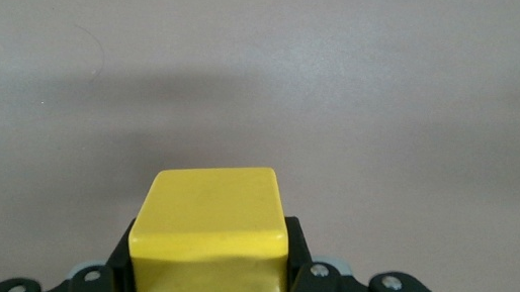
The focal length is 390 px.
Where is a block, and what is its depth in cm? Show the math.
Position in the image: (209, 218)
Edge pixels: (128, 251), (288, 251)
Size in the image = 288 - 128 = 160 px
Physical size: about 4.9 cm
Distance = focal length * physical size / size in the image = 390 * 4.9 / 160 = 11.9 cm
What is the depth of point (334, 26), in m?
0.366
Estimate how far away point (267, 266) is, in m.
0.118
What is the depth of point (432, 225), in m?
0.371
